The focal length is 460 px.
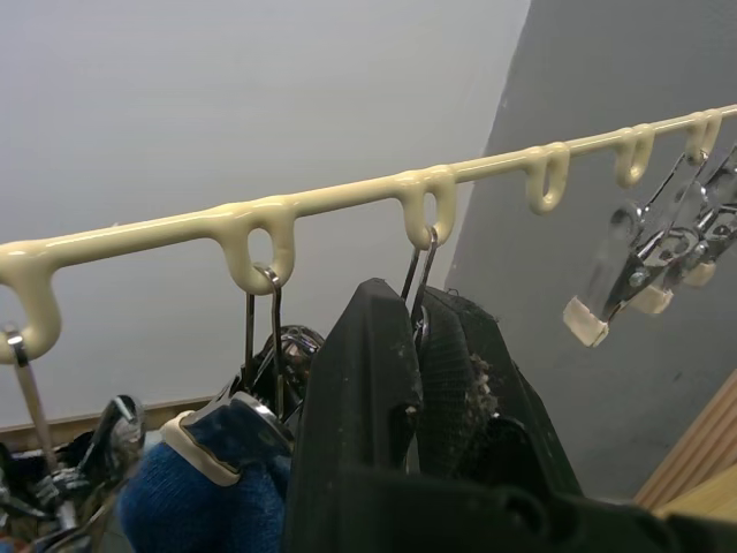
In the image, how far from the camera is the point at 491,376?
70 mm

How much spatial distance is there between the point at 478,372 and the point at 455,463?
1.4 centimetres

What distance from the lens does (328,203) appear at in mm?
111

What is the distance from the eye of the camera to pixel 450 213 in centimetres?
12.5

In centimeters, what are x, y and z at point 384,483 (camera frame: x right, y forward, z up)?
(0.2, 5.1, -2.3)

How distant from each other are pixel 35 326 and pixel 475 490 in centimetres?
9.7

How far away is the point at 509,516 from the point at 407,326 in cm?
3.3

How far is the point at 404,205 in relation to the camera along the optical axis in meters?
0.118

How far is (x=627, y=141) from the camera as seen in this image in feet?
0.492

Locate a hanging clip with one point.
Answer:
(417, 287)

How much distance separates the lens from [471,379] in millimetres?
69

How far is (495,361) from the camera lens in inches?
2.87

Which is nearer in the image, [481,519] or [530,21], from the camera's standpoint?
[481,519]

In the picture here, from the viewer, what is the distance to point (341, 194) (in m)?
0.112

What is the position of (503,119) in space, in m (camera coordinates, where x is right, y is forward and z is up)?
(0.261, 0.873, 0.305)

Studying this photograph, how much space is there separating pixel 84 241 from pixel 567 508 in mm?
96
